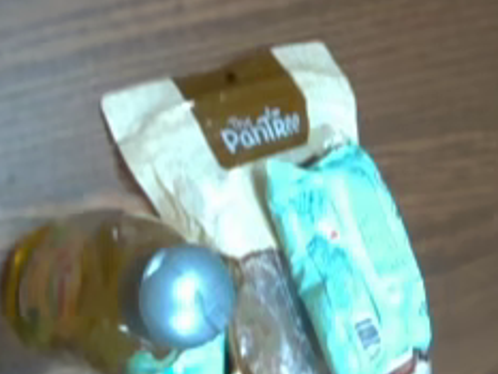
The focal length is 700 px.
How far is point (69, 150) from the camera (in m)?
0.360
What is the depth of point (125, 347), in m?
0.218
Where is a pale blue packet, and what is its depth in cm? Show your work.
Pixel: (332, 206)
Endpoints: (316, 164), (391, 369)
Span in pixels = √((391 − 316)² + (369 − 164)²) = 218 px
True span ≈ 11.9 cm
Depth = focal length × true span ÷ span in pixels = 700 × 11.9 ÷ 218 = 38.2 cm
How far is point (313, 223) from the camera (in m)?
0.367
